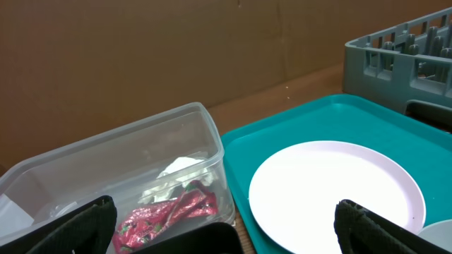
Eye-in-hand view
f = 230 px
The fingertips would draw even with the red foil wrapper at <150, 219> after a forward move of 5.5in.
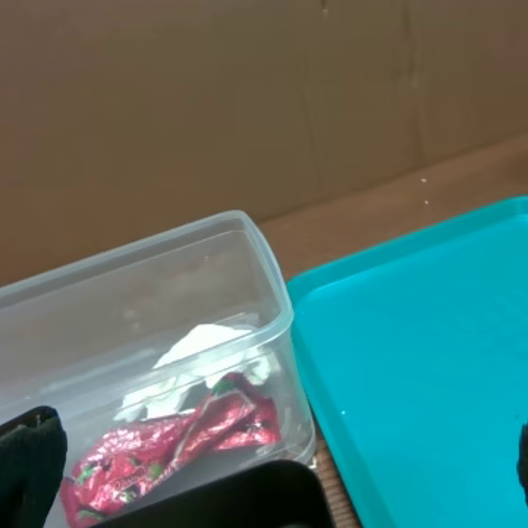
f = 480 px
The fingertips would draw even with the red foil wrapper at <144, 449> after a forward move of 5.6in.
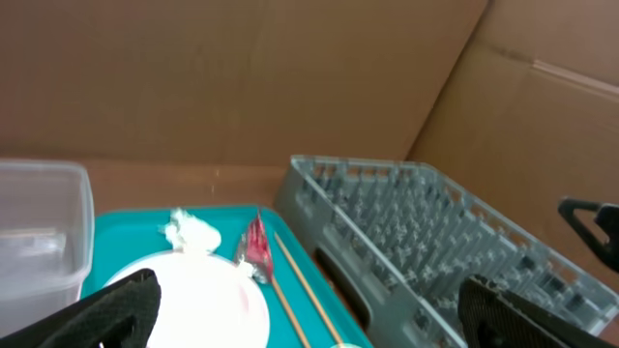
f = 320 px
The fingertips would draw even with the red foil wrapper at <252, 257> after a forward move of 10.8in.
